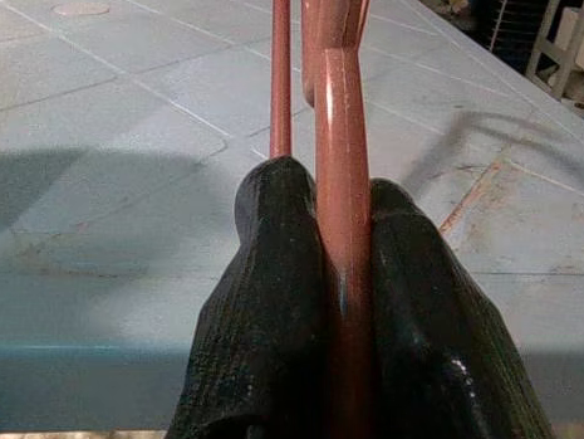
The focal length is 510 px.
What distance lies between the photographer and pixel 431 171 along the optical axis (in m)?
0.255

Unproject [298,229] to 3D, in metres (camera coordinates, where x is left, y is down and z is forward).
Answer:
(-0.001, 0.001, 0.071)

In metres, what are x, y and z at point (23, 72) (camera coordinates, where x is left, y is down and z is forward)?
(0.162, -0.089, 0.303)

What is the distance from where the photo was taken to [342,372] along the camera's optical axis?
6.8 cm

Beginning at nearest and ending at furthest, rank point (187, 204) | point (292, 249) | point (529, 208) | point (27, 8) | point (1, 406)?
point (292, 249)
point (1, 406)
point (187, 204)
point (529, 208)
point (27, 8)

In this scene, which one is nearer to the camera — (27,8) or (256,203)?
(256,203)

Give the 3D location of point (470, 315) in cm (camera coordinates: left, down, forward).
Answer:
(-2.1, 1.1, 6.2)

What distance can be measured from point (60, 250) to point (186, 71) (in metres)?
0.194

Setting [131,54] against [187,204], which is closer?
[187,204]

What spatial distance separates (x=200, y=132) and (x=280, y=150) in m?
0.112

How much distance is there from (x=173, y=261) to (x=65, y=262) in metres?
0.034

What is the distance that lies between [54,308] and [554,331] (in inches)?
6.15

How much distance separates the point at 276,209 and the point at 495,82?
368mm

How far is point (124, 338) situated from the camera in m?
0.140

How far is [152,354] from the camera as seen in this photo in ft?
0.458

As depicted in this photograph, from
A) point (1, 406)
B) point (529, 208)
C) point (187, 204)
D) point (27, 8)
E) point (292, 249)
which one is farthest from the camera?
point (27, 8)

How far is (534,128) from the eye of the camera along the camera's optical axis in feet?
1.025

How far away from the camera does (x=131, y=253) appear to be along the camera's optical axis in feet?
0.560

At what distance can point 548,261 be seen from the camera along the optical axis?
0.669ft

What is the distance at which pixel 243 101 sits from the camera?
0.294m

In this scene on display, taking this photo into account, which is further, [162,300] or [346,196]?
[162,300]

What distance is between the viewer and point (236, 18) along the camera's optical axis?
1.554ft

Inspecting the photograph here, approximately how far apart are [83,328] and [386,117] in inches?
8.67
